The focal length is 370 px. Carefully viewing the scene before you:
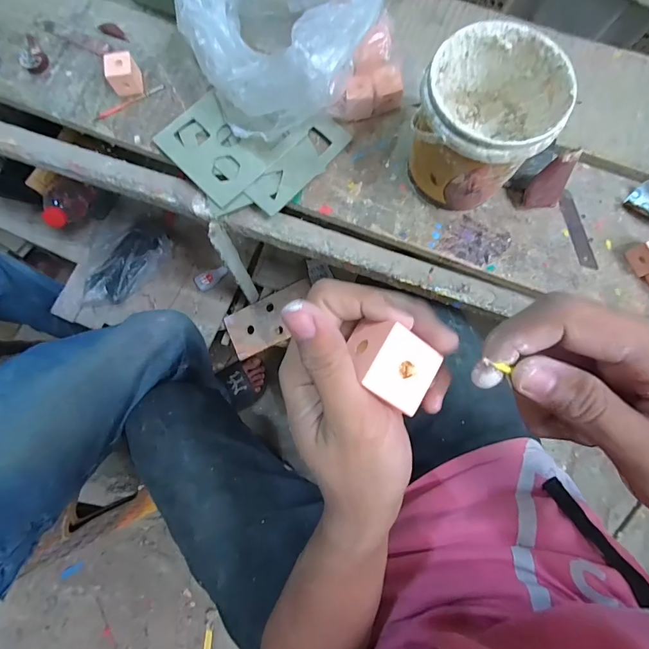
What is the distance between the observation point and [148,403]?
0.460 metres

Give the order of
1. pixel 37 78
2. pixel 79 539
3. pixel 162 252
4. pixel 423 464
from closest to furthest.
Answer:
pixel 423 464, pixel 37 78, pixel 79 539, pixel 162 252

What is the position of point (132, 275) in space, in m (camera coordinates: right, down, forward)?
(-0.369, -0.095, 0.713)

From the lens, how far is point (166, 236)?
2.408 ft

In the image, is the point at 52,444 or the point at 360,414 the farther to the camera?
the point at 52,444

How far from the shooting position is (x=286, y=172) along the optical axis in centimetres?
42.9

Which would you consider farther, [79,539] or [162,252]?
[162,252]

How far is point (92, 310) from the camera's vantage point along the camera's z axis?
2.388 feet

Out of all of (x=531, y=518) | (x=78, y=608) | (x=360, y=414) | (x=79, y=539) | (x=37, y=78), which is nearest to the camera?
(x=360, y=414)

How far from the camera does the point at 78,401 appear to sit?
43.2 cm

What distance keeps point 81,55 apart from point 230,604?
660 millimetres

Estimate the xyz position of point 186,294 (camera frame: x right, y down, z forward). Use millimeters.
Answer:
(-275, -59, 735)

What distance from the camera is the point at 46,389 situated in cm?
42.6

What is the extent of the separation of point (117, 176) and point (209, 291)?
0.306m

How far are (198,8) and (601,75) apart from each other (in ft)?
1.598

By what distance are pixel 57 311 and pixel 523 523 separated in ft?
2.729

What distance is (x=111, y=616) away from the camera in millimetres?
912

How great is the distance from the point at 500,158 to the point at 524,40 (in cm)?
12.1

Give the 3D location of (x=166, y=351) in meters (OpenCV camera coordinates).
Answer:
(-0.216, 0.037, 0.507)

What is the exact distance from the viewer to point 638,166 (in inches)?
17.12

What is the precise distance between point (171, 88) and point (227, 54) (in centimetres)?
10.6

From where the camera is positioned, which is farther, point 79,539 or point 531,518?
point 79,539

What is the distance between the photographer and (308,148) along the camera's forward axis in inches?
17.15
